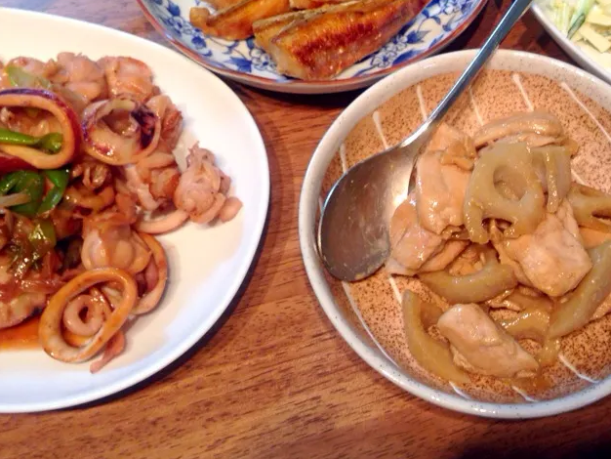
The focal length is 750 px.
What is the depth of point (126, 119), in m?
0.361
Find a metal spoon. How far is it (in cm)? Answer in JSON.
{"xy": [391, 167], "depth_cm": 36.0}
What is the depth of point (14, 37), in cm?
41.4
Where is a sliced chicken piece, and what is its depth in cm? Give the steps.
Pixel: (484, 342)
Edge pixels: (443, 313), (535, 371)
Size in pixels = √((535 - 443)² + (371 - 313)²) = 109 px
Actual size ≈ 4.5 cm
Distance from the camera = focal length × actual size / size in pixels = 750 × 4.5 / 109 = 31.0 cm
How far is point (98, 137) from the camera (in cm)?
35.0
